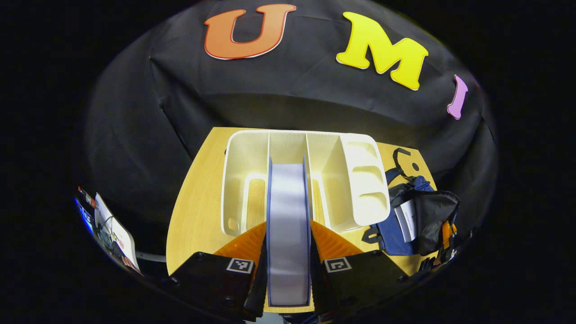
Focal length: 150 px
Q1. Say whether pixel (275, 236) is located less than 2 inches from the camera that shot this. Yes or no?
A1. No.

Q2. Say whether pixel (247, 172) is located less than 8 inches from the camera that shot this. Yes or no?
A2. No.

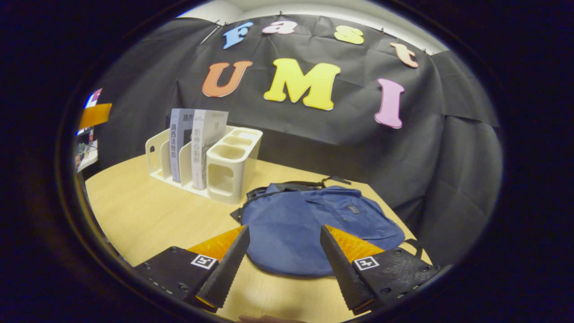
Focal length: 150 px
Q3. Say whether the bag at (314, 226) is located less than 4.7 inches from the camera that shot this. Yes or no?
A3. No.

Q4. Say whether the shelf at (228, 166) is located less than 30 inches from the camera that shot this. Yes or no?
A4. Yes.

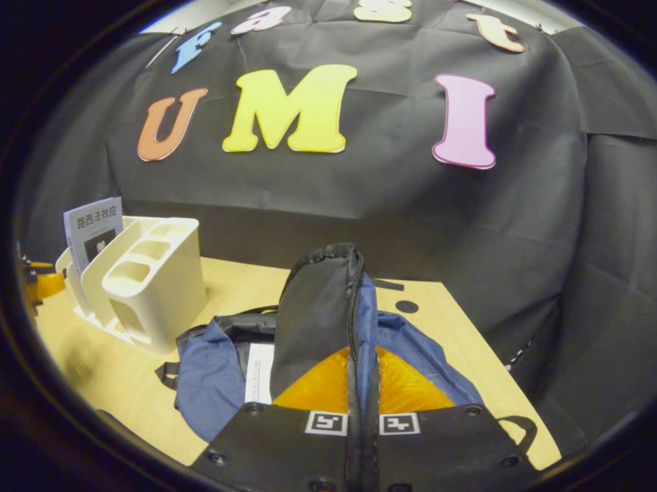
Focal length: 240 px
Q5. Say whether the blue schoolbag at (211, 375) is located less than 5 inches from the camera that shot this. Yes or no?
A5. No.

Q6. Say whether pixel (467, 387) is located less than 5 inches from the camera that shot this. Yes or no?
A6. No.

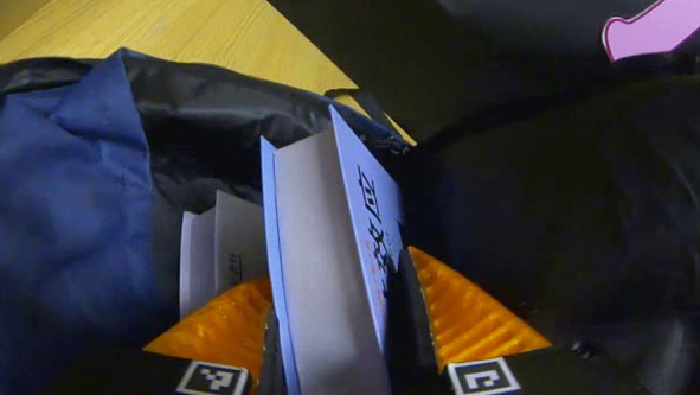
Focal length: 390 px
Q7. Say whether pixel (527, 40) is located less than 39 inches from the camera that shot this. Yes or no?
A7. Yes.

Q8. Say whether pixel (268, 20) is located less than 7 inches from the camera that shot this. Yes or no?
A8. No.

